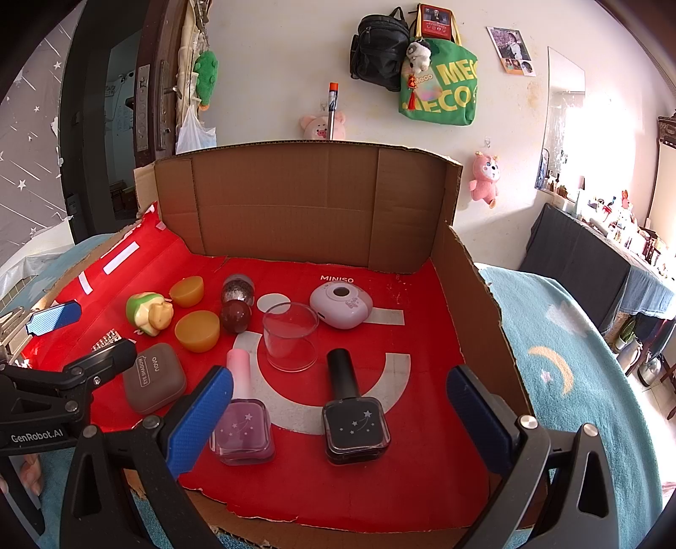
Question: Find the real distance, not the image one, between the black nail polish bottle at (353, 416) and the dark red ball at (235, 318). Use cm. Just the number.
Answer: 11.4

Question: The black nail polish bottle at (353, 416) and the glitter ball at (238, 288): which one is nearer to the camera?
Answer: black nail polish bottle

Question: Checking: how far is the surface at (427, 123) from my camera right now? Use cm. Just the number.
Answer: 89.0

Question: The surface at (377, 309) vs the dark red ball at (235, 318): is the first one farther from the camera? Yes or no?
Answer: Yes.

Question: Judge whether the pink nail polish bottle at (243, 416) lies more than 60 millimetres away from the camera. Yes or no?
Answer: Yes.

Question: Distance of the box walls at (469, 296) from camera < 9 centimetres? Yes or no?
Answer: No.

